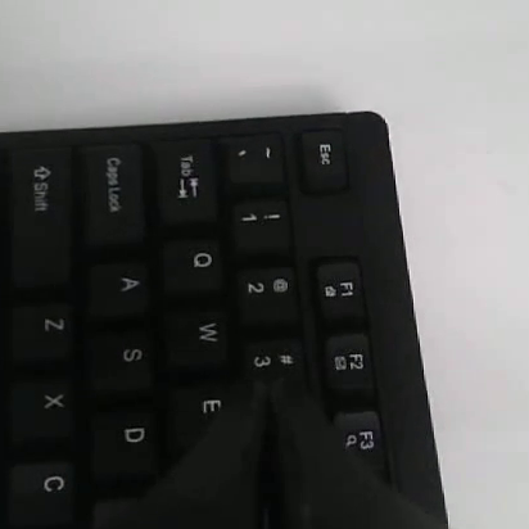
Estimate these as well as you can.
Aligning with the keyboard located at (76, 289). Lateral correction? Vertical correction?
=> left by 4.8cm, up by 1.6cm
Would a 10cm advance of the TCP along its approach vector fall short of the keyboard? (yes/no)
=> no
